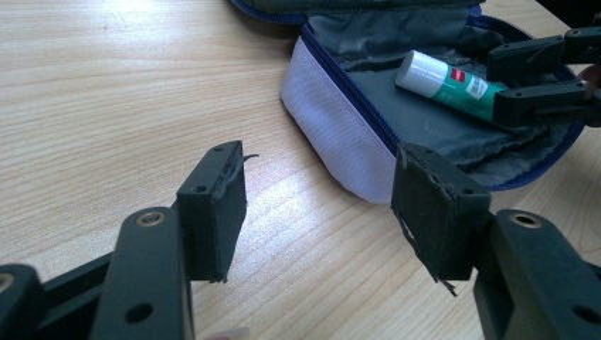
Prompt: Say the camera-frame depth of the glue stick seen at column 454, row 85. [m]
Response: It's roughly 0.209 m from the lens.

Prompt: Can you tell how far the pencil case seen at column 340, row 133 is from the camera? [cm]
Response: I'd say 15.5 cm.

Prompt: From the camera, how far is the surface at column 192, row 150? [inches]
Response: It's 6.0 in away.

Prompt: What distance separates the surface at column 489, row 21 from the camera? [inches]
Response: It's roughly 10.1 in from the lens.

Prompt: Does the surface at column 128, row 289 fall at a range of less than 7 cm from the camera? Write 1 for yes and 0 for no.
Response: 1

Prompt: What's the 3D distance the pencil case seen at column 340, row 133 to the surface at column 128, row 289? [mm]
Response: About 120 mm apart.

